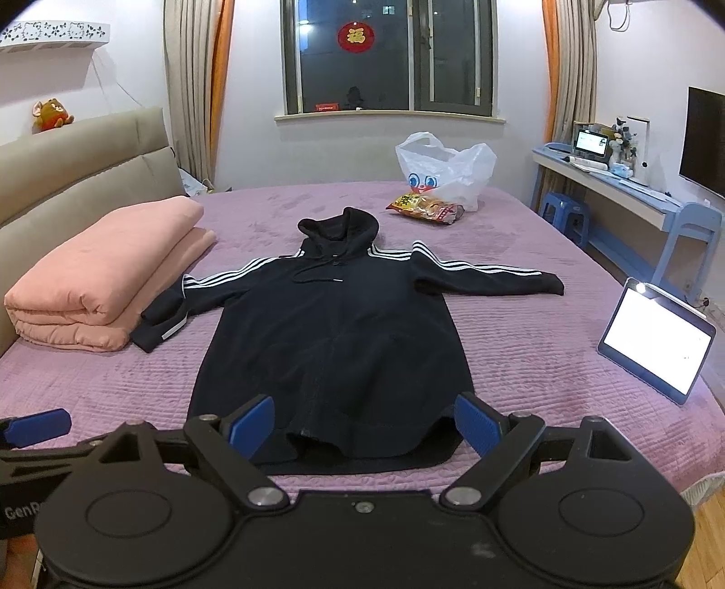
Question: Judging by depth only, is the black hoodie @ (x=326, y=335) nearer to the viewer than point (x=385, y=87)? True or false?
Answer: True

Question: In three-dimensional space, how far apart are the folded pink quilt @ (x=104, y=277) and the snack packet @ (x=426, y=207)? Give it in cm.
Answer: About 103.9 centimeters.

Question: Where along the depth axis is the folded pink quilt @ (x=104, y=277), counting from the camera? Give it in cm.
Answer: Approximately 59.9 centimeters.

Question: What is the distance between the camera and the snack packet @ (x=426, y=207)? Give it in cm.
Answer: Roughly 116.8 centimeters from the viewpoint.

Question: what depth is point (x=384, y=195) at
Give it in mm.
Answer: 1495 millimeters, roughly.

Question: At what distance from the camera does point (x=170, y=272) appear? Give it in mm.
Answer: The camera is 840 millimeters from point (x=170, y=272).

